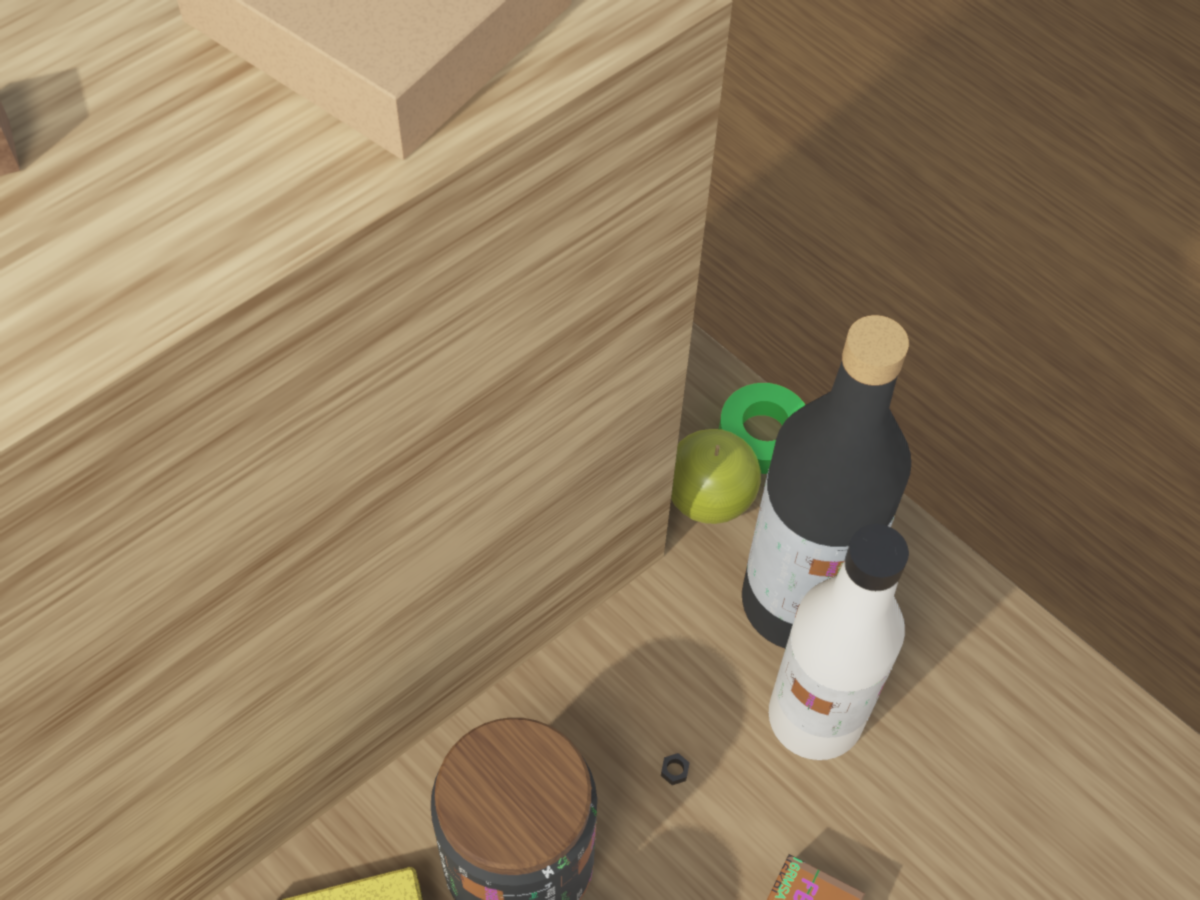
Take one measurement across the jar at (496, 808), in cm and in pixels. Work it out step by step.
Physical size ≈ 8.7 cm
Endpoints: (431, 808), (596, 808)
Size in pixels = 596 − 431 = 165 px
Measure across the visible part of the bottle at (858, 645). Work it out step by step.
Physical size ≈ 5.8 cm
Endpoints: (793, 624), (895, 658)
Size in pixels = √((895 − 793)² + (658 − 624)²) = 108 px
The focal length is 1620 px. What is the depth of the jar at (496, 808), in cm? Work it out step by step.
Depth = focal length × physical size / size in pixels = 1620 × 8.7 / 165 = 85.4 cm
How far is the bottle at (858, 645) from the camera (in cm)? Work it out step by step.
Depth = focal length × physical size / size in pixels = 1620 × 5.8 / 108 = 87.0 cm
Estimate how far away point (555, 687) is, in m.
1.022
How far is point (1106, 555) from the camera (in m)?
2.007
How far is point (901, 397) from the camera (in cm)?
211.6
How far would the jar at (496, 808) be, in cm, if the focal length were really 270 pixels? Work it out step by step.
Depth = focal length × physical size / size in pixels = 270 × 8.7 / 165 = 14.2 cm
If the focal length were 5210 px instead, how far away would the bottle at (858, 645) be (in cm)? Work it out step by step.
Depth = focal length × physical size / size in pixels = 5210 × 5.8 / 108 = 279.8 cm
